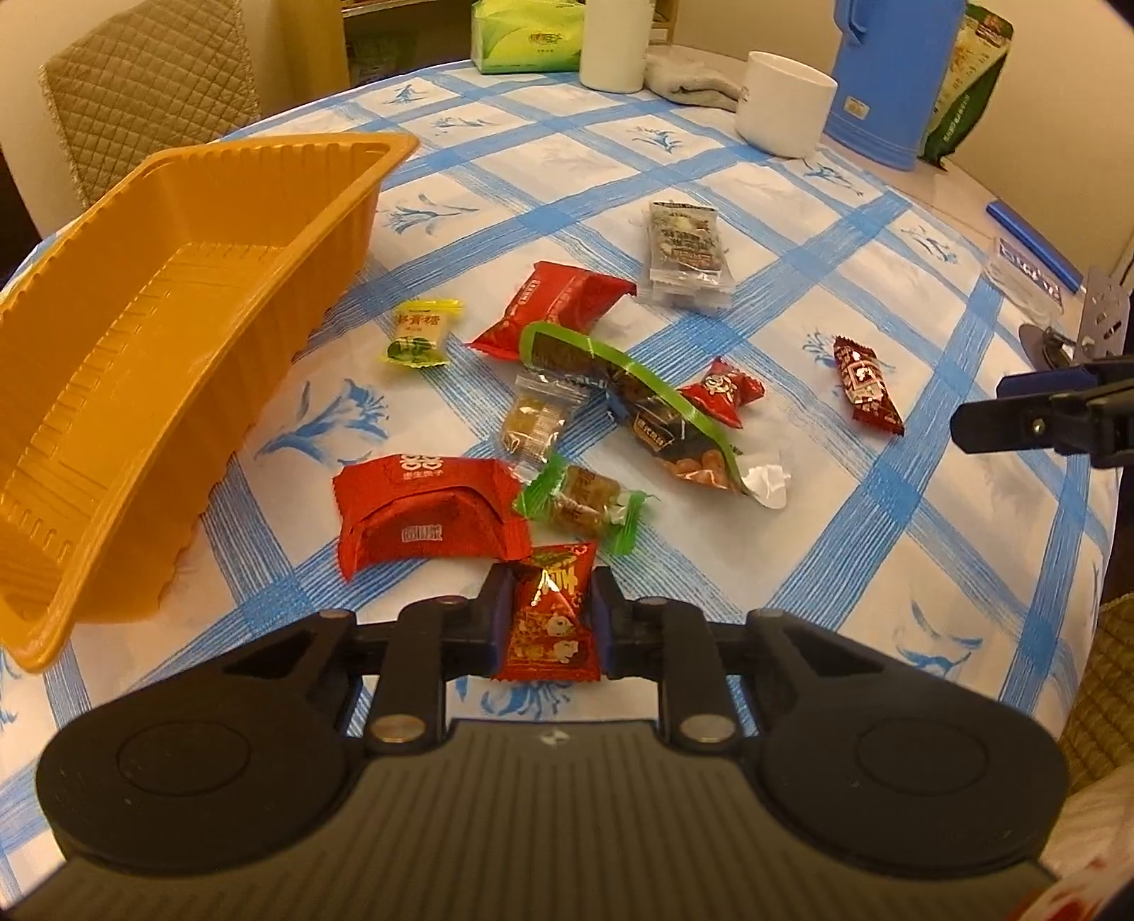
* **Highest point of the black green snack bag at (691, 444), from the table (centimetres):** 3.5
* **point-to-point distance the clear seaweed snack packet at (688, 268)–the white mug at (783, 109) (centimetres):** 25.6
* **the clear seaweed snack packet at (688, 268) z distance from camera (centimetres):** 24.3
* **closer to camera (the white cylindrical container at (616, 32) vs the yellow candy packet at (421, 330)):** yellow candy packet
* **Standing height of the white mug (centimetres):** 8.3
